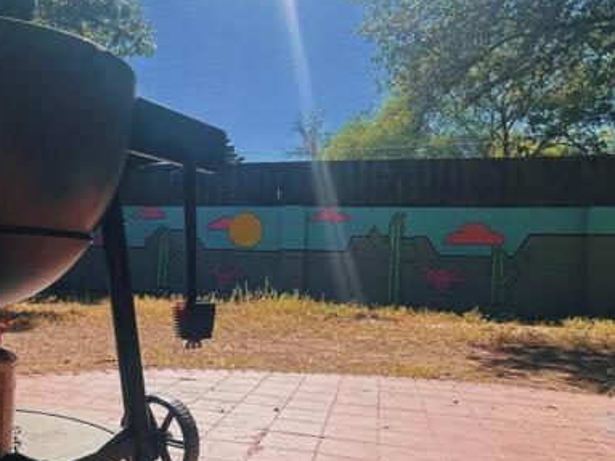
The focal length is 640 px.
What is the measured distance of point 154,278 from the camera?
1520cm

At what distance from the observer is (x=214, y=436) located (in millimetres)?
3175

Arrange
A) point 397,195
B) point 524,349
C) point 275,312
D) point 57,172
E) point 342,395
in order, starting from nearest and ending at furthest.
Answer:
point 57,172 → point 342,395 → point 524,349 → point 275,312 → point 397,195

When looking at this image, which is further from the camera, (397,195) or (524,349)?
(397,195)

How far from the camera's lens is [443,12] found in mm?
10516

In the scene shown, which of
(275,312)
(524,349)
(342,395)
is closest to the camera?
(342,395)

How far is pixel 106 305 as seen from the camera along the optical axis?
424 inches

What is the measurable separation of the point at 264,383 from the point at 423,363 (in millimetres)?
2137

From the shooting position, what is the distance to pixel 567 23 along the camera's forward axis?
1005cm

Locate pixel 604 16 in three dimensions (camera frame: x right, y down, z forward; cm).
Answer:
(409, -305, 1011)

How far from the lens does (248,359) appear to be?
6.02 metres

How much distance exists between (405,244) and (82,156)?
519 inches

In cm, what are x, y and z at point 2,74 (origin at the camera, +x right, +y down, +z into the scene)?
(-65, -33, 128)

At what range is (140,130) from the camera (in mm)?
1830

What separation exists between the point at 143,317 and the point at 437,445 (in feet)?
20.8

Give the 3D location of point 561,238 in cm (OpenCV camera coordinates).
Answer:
(486, 17, 1391)

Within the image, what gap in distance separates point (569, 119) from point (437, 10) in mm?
15102

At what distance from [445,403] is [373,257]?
10.0m

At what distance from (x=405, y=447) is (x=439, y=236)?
11.3 meters

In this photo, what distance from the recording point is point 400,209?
14.6 m

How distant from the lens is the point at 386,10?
37.7 ft

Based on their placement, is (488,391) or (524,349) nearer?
(488,391)
